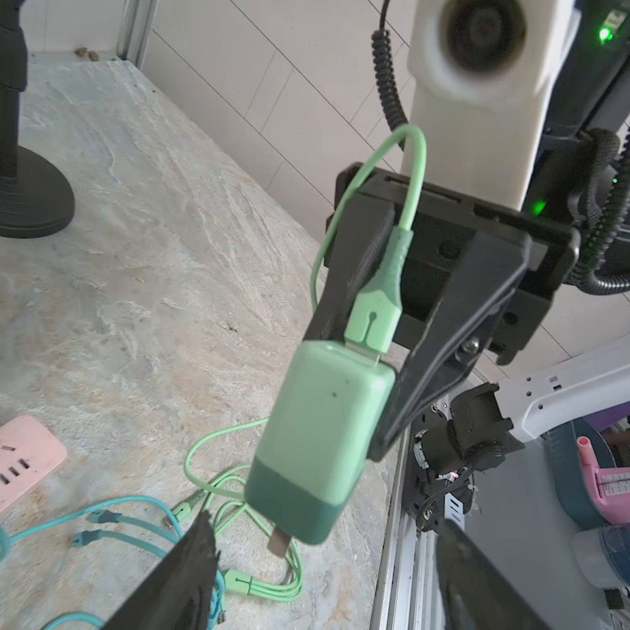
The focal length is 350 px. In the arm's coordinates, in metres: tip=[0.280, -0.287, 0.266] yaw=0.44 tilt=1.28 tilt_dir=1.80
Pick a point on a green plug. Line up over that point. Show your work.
Green plug: pixel (375, 316)
Spot straight below the gripper: (314, 535)
Offset right in the image ~ -0.004 m
Offset up in the image ~ 0.048 m
Image right, in the arm's axes = (cos(yaw), sin(yaw)) = (cos(0.44), sin(0.44)) = (0.905, 0.426)
Image up, in the arm's axes = (-sin(yaw), cos(yaw)) = (-0.426, 0.905)
Move = offset right * image right + offset up * image up = -0.004 * (0.905, 0.426) + 0.048 * (-0.426, 0.905) = (-0.024, 0.042) m
Target = tip + move = (0.280, -0.287) + (-0.024, 0.042) = (0.256, -0.245) m
Distance to move = sqrt((-0.024)**2 + 0.042**2) = 0.048 m
Already lined up (within 0.02 m)? 0.048 >= 0.02, so no
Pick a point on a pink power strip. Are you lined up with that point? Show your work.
Pink power strip: pixel (14, 458)
Spot straight below the gripper: (314, 535)
Offset right in the image ~ -0.105 m
Offset up in the image ~ 0.077 m
Image right, in the arm's axes = (cos(yaw), sin(yaw)) = (cos(0.44), sin(0.44)) = (0.905, 0.426)
Image up, in the arm's axes = (-sin(yaw), cos(yaw)) = (-0.426, 0.905)
Move = offset right * image right + offset up * image up = -0.105 * (0.905, 0.426) + 0.077 * (-0.426, 0.905) = (-0.128, 0.025) m
Target = tip + move = (0.280, -0.287) + (-0.128, 0.025) = (0.152, -0.262) m
Distance to move = sqrt((-0.128)**2 + 0.025**2) = 0.130 m
Lined up (within 0.02 m)? 0.130 >= 0.02, so no
